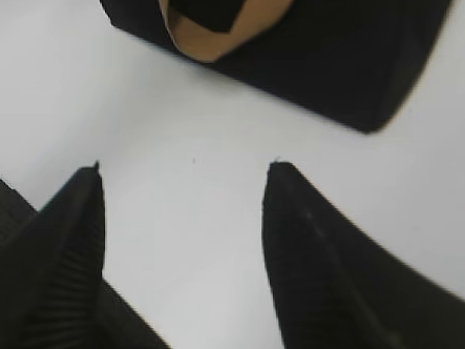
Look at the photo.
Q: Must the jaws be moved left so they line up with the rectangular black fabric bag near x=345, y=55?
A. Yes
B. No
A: B
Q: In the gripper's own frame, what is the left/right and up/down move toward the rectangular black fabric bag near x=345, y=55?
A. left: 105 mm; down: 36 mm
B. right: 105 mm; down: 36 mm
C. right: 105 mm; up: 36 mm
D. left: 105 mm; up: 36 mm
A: B
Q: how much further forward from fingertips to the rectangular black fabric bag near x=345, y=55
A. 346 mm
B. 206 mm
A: B
